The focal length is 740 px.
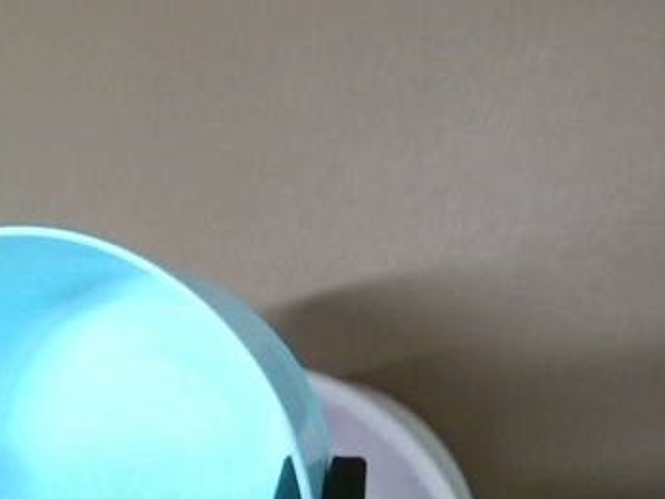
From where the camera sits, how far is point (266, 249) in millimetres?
260

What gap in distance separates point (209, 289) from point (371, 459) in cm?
8.0

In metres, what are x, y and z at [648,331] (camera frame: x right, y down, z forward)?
(0.091, 0.024, 0.208)

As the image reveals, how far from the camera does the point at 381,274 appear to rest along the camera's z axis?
0.24 metres

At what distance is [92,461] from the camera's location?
0.626 feet

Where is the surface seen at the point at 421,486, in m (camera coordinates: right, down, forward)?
(0.024, 0.064, 0.200)

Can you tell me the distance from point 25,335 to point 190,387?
0.04 meters

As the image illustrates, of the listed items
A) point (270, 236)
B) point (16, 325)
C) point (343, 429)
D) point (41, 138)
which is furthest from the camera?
point (41, 138)

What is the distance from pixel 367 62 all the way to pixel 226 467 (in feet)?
0.45

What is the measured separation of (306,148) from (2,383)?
120mm

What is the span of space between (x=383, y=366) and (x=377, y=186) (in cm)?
5.9

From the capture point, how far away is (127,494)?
0.19 meters

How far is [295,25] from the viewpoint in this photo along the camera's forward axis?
0.26 m

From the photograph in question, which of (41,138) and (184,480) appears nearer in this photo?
(184,480)

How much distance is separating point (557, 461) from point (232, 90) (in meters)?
0.17

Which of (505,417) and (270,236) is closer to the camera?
(505,417)

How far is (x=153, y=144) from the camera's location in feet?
0.92

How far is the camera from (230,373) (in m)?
0.18

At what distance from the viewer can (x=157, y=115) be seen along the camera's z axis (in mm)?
281

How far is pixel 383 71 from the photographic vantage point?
0.800 feet

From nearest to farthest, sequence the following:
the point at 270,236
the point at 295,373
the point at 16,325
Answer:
1. the point at 295,373
2. the point at 16,325
3. the point at 270,236

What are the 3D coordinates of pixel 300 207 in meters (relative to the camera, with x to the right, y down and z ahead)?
(-0.011, -0.014, 0.255)
